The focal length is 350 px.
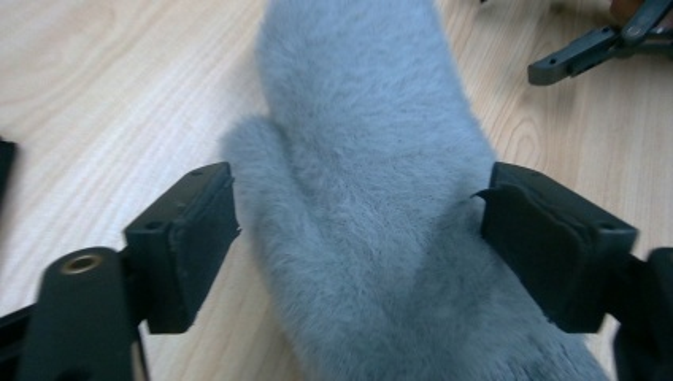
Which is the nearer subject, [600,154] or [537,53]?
[600,154]

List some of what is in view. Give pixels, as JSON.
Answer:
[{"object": "mitten", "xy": [373, 215]}]

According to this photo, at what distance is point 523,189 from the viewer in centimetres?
8.8

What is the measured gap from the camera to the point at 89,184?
0.148 metres

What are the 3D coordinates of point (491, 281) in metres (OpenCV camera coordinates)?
(0.046, 0.027, 0.103)

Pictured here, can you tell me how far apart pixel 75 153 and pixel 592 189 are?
272 millimetres

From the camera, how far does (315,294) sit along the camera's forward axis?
0.368 feet

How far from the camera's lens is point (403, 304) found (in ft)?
0.353

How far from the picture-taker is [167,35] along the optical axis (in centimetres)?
18.6

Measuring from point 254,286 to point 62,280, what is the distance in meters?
0.087

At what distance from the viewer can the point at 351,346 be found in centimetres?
10.4

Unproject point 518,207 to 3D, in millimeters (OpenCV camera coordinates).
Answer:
(48, 4, 90)

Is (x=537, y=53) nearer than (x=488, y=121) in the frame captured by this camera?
No

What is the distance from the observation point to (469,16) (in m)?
0.241

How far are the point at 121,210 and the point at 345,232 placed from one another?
9.8 cm

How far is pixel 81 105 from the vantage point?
6.35 inches

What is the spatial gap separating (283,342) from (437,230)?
77mm

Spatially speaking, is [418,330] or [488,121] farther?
[488,121]
